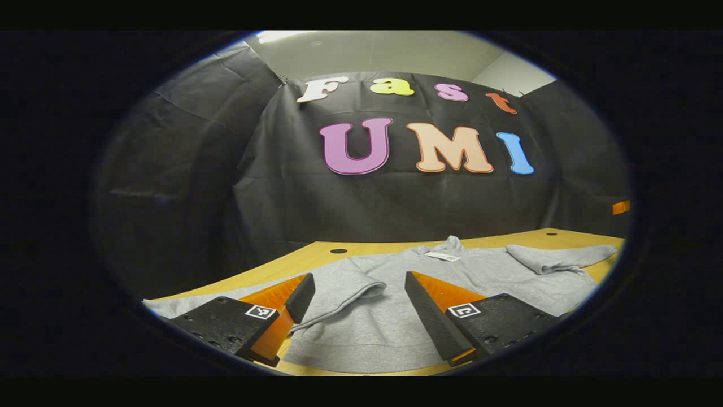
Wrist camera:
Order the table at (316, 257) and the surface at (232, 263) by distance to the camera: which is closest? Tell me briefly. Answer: The table at (316, 257), by the look of it.
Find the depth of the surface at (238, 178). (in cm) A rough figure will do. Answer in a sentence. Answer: Its depth is about 66 cm.
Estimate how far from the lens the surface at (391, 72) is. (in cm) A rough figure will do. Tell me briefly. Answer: Around 77 cm.
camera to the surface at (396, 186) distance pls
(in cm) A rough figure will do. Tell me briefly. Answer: Estimated at 68 cm.
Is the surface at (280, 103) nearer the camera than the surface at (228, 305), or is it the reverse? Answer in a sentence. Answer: That's the surface at (228, 305).
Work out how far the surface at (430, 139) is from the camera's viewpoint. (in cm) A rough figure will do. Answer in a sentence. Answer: I'd estimate 67 cm.
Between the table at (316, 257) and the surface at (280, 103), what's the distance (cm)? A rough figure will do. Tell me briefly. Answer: Somewhere around 89 cm.
